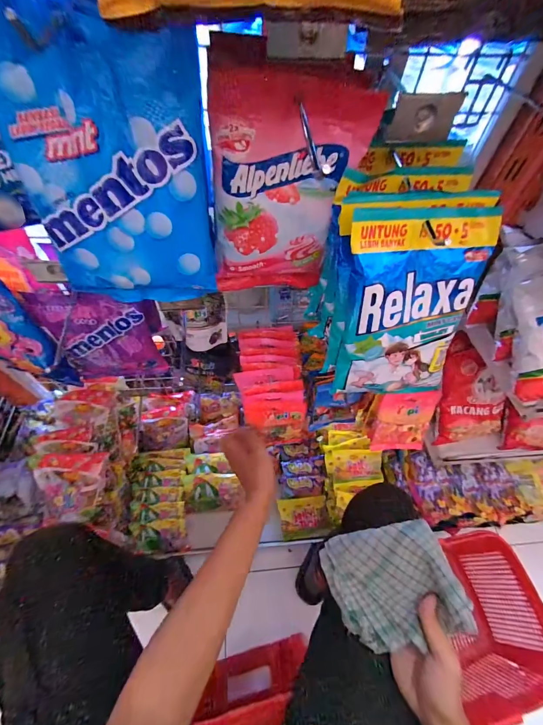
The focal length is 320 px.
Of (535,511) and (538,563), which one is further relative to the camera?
(538,563)

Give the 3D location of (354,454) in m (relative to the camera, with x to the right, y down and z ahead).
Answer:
(0.203, 0.224, 0.781)

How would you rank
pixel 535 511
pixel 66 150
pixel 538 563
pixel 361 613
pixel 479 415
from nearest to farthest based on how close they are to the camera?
pixel 66 150, pixel 361 613, pixel 479 415, pixel 535 511, pixel 538 563

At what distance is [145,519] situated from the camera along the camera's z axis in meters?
0.744

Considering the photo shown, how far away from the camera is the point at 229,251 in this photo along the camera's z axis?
0.336m

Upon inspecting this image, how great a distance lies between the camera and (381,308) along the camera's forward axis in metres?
0.291

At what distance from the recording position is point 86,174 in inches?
9.02

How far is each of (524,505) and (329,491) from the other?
0.500 meters

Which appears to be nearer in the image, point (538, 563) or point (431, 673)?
point (431, 673)

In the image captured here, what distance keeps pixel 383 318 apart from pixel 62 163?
0.914 ft

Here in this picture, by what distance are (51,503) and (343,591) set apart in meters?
0.576

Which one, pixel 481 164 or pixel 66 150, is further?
pixel 481 164

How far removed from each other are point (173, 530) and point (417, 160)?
2.734 ft

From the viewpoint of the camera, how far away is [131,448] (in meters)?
0.769

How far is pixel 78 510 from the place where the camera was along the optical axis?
640 mm

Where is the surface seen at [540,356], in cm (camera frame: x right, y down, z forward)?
(35.2, -0.8, 41.9)

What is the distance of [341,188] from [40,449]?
723 millimetres

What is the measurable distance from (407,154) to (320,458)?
700mm

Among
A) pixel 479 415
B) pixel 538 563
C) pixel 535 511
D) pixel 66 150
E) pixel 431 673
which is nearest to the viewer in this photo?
pixel 66 150

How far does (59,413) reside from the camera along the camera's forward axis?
71.3 cm

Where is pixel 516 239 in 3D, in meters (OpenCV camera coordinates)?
(0.339, -0.170, 0.442)

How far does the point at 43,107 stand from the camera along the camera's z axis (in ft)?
0.679

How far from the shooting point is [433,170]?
0.301 metres
